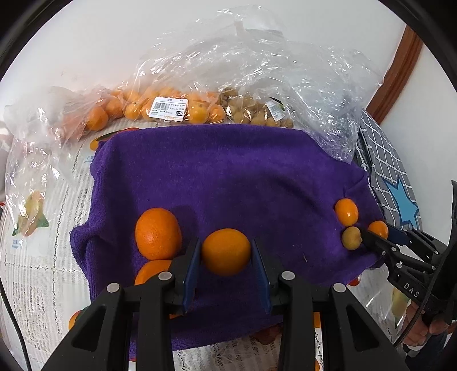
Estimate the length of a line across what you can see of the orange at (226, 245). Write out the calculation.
Actual size ≈ 3.1 cm
Endpoints: (226, 228), (226, 276)
Apparent size = 276 - 228 = 48 px
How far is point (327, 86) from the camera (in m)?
0.21
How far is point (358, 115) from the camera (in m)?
0.21
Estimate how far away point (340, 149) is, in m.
0.23
